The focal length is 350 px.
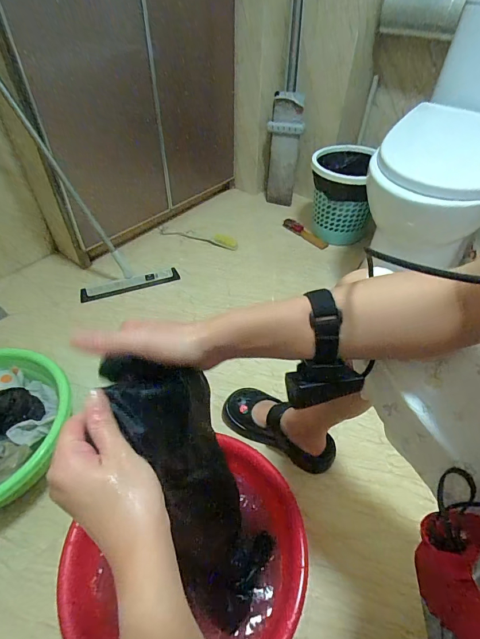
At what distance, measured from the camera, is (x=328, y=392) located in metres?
0.34

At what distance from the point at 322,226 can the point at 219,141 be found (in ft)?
1.64

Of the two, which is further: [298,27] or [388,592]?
[298,27]

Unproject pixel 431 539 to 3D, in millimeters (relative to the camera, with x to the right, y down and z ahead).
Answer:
(199, 229, 368)

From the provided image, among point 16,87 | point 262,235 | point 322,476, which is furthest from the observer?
point 262,235

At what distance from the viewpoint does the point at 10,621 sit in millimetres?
562

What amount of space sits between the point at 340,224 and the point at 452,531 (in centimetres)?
101.8

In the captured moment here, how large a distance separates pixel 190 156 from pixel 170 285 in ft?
1.95

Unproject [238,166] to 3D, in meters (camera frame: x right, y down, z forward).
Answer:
(-0.006, -0.620, 1.427)

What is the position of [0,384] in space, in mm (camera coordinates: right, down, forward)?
(-518, 140, 764)

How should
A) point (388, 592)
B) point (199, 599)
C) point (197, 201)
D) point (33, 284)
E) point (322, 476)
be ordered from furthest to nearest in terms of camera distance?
point (197, 201) → point (33, 284) → point (322, 476) → point (388, 592) → point (199, 599)

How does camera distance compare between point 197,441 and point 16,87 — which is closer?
point 197,441

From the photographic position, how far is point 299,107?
1.24 meters

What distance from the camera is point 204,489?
0.63 metres

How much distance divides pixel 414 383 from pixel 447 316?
0.08m

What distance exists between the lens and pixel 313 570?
2.058 feet

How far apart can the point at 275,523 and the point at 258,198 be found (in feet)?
4.03

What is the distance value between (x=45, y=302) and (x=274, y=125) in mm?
963

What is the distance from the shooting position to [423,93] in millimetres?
1290

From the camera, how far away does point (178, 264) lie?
1.18 m

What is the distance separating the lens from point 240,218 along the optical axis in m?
1.39

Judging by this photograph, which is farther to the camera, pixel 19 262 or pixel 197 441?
pixel 19 262

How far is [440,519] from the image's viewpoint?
1.224 feet
